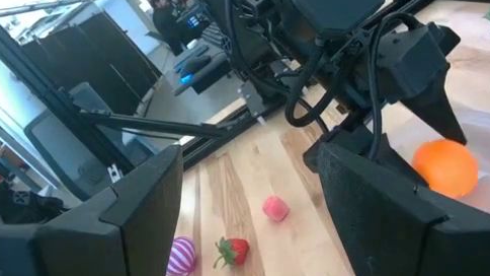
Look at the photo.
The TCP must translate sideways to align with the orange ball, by 192 millimeters right.
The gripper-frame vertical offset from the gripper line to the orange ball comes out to 101 millimeters down.
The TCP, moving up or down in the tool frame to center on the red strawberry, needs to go 264 millimeters down.
